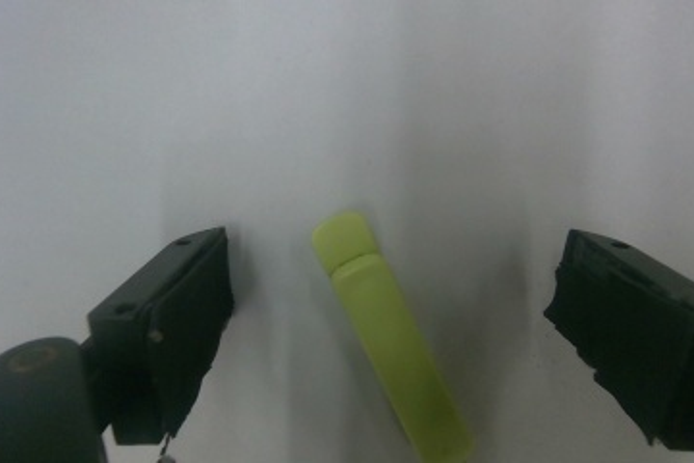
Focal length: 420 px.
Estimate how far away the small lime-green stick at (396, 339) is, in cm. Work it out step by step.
Actual size ≈ 1.3 cm
Edge pixels: (367, 354), (417, 330)
Size in the image = √((417 − 367)² + (354 − 330)²) = 55 px
Depth = focal length × actual size ÷ size in the image = 420 × 1.3 ÷ 55 = 9.9 cm
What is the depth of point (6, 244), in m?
0.10
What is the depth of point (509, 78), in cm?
10.7
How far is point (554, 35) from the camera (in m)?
0.11
